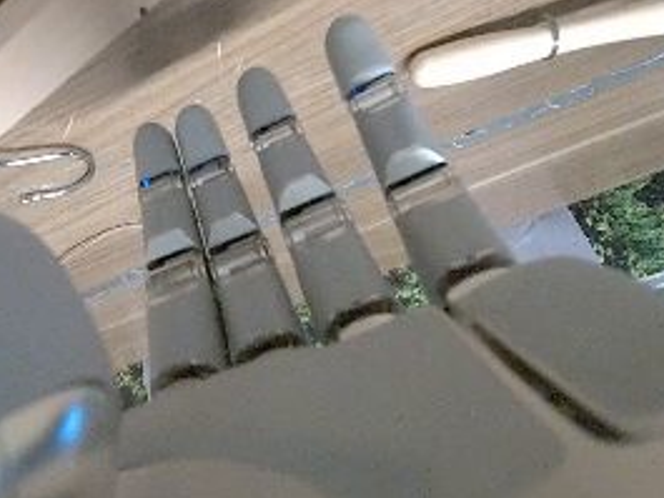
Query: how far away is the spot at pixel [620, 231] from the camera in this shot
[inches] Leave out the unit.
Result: 25.4
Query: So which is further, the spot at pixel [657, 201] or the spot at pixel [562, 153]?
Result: spot at pixel [657, 201]
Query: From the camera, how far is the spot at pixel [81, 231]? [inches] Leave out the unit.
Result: 11.7
